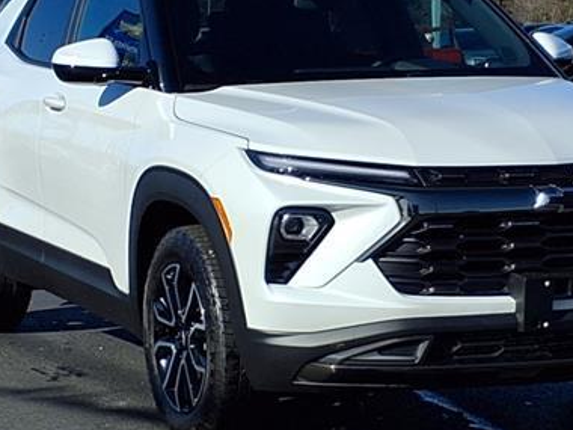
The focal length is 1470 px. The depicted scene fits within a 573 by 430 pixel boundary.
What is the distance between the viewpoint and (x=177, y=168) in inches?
201

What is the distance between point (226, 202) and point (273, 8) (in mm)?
1439

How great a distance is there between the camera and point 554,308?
15.0 feet

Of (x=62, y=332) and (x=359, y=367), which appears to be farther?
(x=62, y=332)

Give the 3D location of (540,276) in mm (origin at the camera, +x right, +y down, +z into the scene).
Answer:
(790, 193, 4554)

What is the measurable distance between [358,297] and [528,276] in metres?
0.53

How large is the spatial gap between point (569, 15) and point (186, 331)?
158 feet

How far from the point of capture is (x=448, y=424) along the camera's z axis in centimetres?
556

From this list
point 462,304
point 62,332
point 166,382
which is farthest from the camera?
point 62,332

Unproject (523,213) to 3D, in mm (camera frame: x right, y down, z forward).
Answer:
(737, -4, 4545)

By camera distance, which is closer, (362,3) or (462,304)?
(462,304)

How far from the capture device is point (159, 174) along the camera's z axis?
5.22m

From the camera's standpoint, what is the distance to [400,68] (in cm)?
592

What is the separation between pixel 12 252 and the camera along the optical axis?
6.83m

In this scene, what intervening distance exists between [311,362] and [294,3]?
1903 mm

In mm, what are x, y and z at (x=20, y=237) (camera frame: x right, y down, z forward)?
(-1204, 102, 6726)

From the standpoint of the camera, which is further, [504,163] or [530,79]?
[530,79]

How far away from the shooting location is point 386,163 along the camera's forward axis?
179 inches

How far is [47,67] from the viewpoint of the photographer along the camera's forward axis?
6652 mm

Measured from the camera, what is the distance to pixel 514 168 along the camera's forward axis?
14.9 ft

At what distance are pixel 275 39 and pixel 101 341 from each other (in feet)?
6.90

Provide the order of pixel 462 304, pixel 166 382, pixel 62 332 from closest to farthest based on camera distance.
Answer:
pixel 462 304, pixel 166 382, pixel 62 332

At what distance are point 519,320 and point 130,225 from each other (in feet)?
5.40
